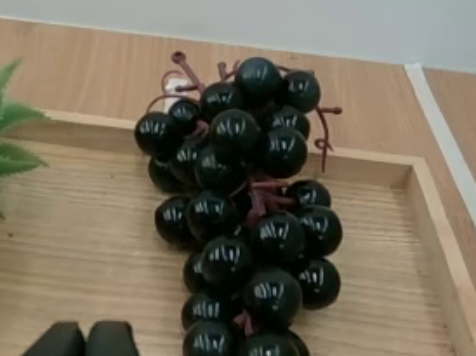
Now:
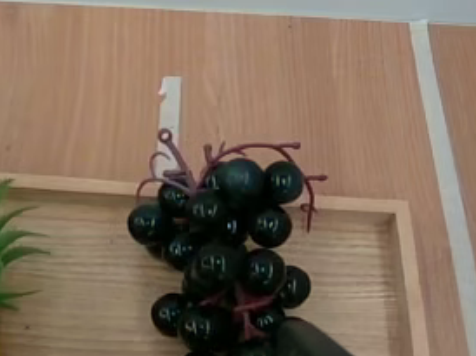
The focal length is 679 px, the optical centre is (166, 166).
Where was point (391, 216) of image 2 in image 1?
[408, 169]
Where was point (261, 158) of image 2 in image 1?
hidden
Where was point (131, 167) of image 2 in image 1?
hidden
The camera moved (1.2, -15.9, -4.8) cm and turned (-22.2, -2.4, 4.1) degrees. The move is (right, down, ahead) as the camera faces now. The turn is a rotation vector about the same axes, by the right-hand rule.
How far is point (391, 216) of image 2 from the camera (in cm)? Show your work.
Match in image 1: (408, 169)
Lens distortion: small
Without the rotation = (408, 169) rotated by (22.2, 2.4, -4.1) degrees = (452, -131)
Disparity in y = -131 − 216 = -347 px
Pixels from centre = -131 − 166 = -297 px
Depth = (focal length × move down − pixels from centre × move ahead) / disparity = (679 × (-15.9) − (-297) × (-4.8)) / (-347) = (-10796.1 − 1425.6) / (-347) = -12221.7 / (-347) = 35.2 cm
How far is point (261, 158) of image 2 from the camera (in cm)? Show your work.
Match in image 1: hidden, so can't triangulate
Depth by eye ≈ 39.4 cm
